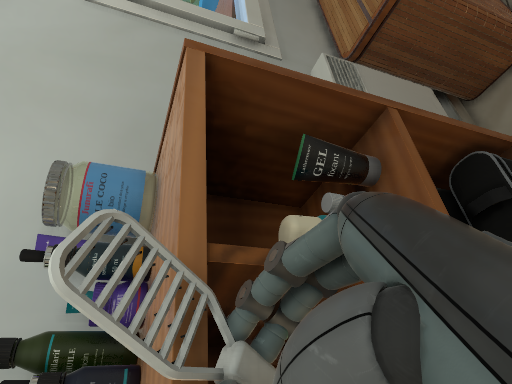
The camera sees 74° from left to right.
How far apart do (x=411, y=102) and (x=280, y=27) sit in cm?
53.2

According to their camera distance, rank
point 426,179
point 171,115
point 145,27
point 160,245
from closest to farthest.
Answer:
1. point 160,245
2. point 426,179
3. point 171,115
4. point 145,27

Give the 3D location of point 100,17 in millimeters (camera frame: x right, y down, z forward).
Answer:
(-397, -446, 872)

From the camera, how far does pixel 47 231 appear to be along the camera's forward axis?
519mm

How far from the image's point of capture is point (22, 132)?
601 mm

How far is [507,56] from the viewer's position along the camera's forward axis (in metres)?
1.216

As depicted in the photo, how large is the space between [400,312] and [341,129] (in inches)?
18.78

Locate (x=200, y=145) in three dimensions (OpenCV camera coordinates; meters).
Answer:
(-0.051, -0.043, 0.312)

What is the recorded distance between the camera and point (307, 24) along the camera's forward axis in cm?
132.8

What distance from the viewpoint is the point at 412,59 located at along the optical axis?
1.190 meters

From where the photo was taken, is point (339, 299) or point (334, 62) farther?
point (334, 62)

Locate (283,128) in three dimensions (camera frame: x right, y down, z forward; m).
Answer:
(0.041, -0.096, 0.515)

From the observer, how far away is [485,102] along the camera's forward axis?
1329 mm

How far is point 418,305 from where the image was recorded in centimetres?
7.7

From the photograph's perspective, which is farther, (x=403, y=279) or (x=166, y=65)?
(x=166, y=65)

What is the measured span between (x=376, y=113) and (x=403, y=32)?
0.776m

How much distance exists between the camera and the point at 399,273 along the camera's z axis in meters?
0.088

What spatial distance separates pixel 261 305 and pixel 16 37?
33.06 inches

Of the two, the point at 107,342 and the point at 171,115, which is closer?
the point at 107,342

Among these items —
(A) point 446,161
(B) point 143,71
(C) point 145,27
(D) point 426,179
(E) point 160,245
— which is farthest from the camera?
(C) point 145,27

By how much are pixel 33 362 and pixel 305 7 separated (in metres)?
1.491

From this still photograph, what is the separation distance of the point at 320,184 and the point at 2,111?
59.0 cm

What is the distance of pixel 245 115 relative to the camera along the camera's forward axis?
488 mm
